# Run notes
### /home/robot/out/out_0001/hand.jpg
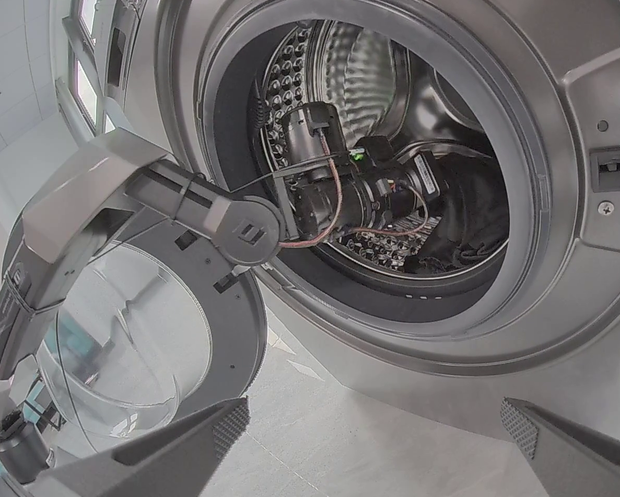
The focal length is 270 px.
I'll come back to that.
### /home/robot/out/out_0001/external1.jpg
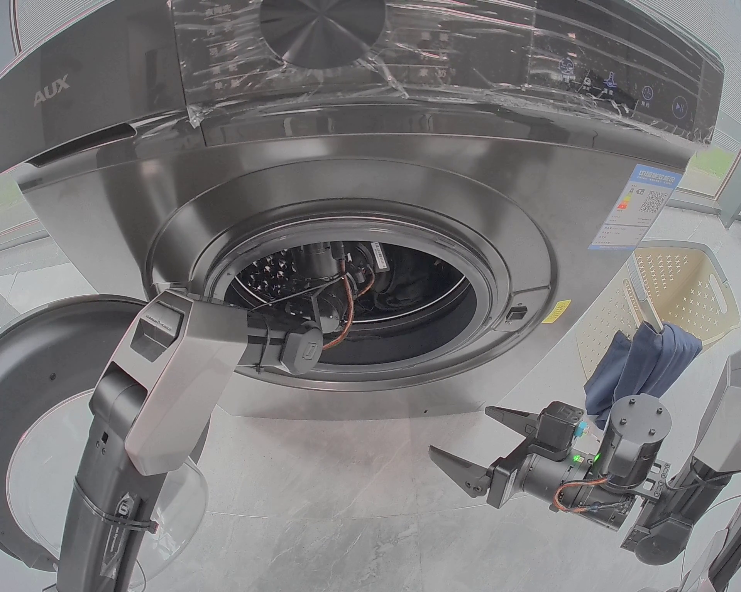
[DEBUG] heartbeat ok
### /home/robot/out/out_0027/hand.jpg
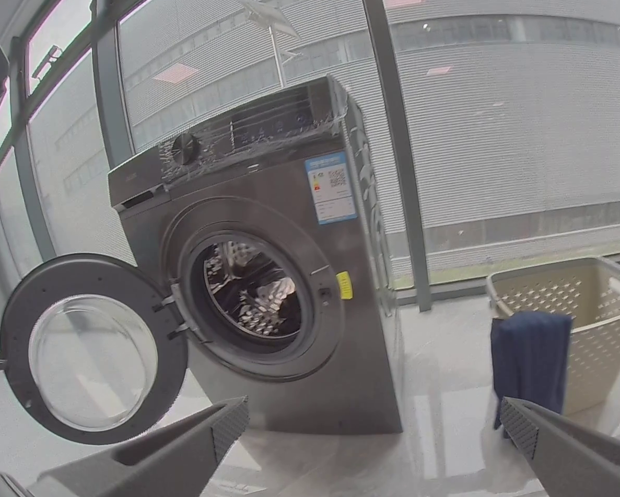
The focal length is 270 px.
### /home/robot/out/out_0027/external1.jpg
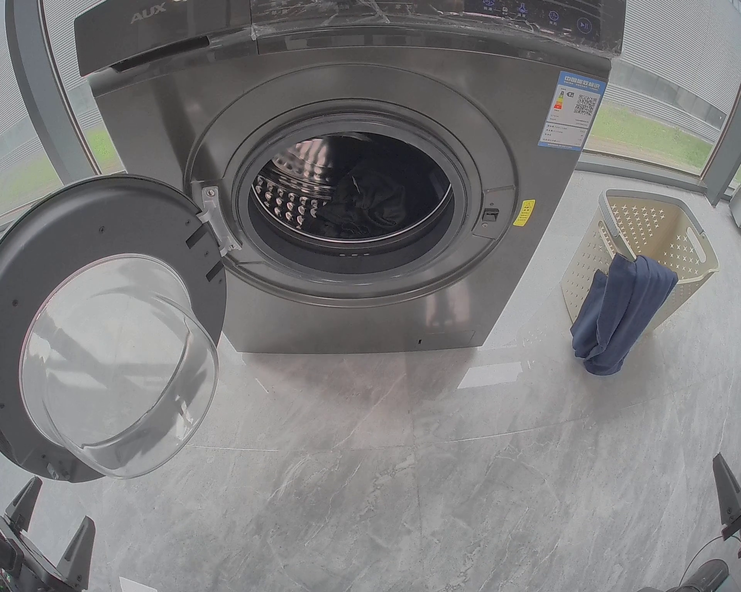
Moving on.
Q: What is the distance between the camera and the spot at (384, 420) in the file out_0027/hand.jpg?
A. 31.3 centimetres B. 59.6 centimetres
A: B
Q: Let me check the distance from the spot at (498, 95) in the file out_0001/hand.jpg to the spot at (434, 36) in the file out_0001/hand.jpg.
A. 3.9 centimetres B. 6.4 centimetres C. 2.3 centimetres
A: A
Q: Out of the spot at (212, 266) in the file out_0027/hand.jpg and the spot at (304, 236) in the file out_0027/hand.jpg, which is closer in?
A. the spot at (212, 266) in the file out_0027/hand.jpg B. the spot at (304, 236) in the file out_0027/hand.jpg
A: B
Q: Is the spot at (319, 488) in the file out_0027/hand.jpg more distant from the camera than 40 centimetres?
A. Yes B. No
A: A
